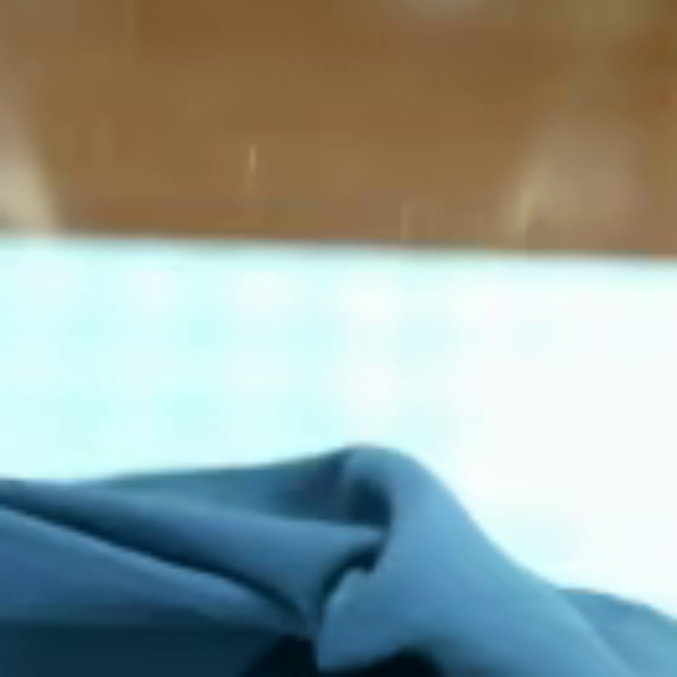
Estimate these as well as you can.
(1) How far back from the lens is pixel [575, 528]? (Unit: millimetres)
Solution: 701 mm
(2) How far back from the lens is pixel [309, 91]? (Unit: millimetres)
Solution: 991 mm
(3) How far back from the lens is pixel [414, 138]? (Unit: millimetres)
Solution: 957 mm
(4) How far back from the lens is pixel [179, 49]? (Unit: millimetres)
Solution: 1023 mm
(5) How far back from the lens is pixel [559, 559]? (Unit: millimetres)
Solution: 688 mm
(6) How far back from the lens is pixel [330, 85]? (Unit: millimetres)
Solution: 995 mm
